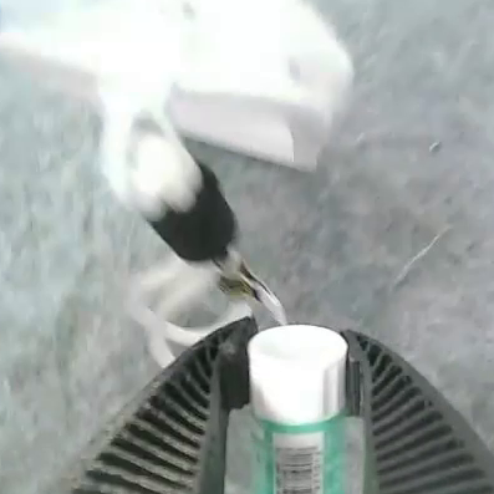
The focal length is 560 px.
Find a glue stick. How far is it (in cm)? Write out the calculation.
Location: (296, 357)
Opposite edges: (254, 437), (344, 437)
Span in the image = 344 - 254 = 90 px
Physical span ~ 2.0 cm
Distance = focal length * physical span / span in the image = 560 * 2.0 / 90 = 12.4 cm
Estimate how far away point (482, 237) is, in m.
0.298
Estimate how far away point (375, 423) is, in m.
0.101
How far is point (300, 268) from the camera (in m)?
0.285
